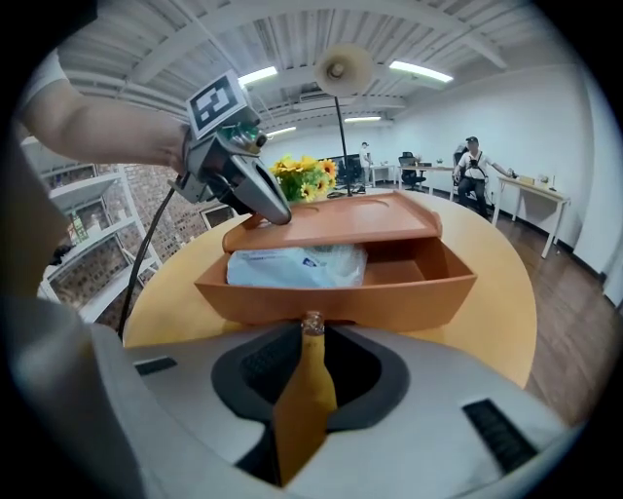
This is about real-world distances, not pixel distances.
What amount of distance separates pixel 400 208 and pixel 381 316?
0.422 ft

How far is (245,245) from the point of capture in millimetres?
151

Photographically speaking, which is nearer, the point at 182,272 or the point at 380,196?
the point at 380,196

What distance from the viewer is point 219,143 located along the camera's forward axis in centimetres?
11.8

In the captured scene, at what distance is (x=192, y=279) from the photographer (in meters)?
0.23

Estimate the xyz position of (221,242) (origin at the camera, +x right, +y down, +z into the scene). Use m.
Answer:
(-0.264, -0.017, 0.384)

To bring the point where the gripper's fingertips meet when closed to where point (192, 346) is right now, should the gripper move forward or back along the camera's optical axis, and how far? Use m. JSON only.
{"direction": "back", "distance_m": 0.050}

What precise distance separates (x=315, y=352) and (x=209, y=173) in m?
0.21

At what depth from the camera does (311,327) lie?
0.349 feet

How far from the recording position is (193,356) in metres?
0.05

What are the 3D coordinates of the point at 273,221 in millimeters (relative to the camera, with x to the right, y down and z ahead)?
(-50, -33, 178)

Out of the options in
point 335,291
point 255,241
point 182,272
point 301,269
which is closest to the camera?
point 335,291

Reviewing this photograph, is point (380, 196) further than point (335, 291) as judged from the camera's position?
Yes

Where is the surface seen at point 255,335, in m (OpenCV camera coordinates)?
(-0.035, 0.054, 0.079)

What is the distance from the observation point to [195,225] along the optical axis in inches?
82.58

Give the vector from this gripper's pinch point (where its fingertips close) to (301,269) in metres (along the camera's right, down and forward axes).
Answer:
(-0.003, -0.034, 0.021)

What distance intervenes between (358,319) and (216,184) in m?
0.21

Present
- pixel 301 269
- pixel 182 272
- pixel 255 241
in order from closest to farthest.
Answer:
pixel 301 269 < pixel 255 241 < pixel 182 272

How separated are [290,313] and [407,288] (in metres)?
0.09

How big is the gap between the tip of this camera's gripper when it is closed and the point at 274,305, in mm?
27

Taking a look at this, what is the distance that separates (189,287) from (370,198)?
342 millimetres

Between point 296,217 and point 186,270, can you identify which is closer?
point 296,217

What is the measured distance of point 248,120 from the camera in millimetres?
141

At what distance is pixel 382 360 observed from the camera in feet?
0.18

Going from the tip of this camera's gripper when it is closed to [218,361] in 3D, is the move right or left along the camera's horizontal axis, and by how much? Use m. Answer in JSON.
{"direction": "left", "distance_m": 0.036}

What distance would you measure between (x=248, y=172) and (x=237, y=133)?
0.06 metres

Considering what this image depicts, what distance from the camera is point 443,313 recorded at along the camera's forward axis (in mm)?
101
